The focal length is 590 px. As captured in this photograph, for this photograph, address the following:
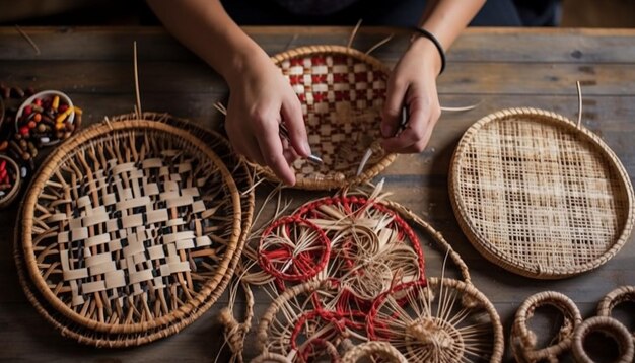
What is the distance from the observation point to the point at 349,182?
3.28ft

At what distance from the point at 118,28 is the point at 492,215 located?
0.77 metres

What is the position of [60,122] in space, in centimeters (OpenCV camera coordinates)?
(-45, -10, 103)

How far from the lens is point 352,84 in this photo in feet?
3.54

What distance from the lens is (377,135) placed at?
1041 mm

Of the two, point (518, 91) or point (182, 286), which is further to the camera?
point (518, 91)

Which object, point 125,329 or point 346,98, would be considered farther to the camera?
point 346,98

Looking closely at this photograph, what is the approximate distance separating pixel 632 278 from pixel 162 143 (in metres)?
0.82

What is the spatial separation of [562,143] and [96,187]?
0.81 metres

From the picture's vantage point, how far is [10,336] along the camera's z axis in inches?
36.4

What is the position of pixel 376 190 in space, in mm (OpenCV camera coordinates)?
(102, 15, 1022)

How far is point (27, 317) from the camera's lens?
938mm

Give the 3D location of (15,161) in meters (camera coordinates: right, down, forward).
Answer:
(-0.52, -0.03, 1.02)

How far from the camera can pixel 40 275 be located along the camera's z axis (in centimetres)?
92

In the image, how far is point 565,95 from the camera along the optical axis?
1109mm

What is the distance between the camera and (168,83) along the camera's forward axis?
110 cm

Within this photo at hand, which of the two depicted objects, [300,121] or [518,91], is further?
[518,91]

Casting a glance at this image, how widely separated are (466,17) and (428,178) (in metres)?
0.30

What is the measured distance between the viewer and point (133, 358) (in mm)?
917

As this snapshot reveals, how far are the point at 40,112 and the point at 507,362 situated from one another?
89 cm

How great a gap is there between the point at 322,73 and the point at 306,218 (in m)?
0.27
